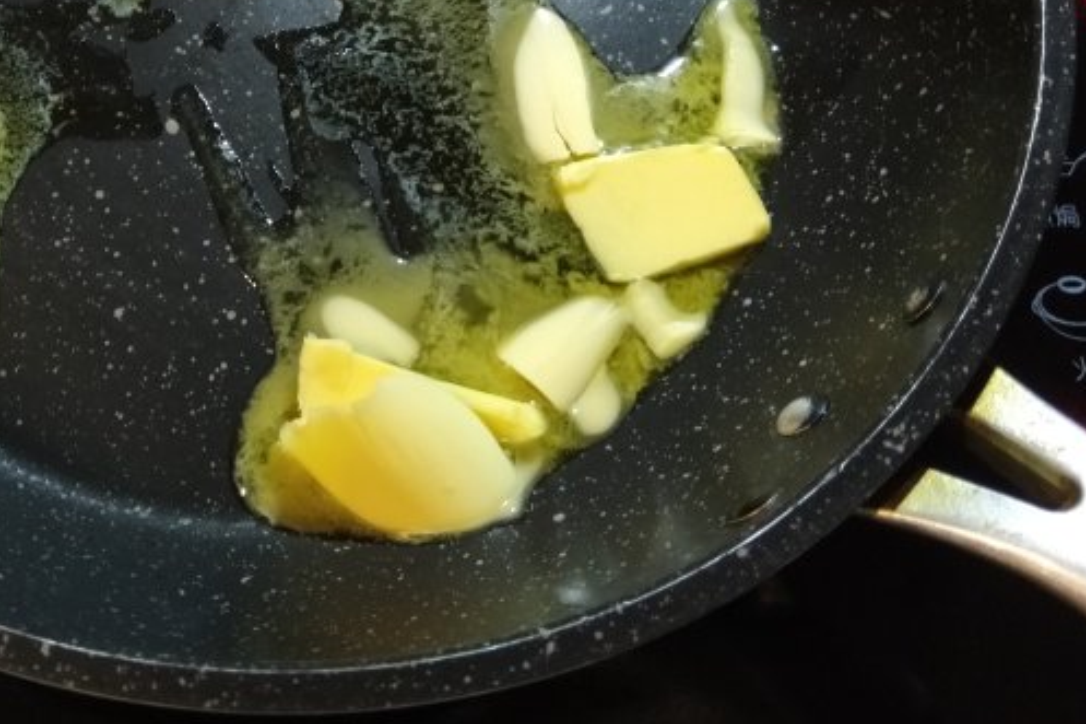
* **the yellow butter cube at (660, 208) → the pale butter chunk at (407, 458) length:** 6.5 cm
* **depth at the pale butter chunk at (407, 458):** 36.3 cm
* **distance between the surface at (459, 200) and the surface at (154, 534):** 7.8 cm
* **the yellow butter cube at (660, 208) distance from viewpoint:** 39.2 cm
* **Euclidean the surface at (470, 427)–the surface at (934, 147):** 9.3 cm
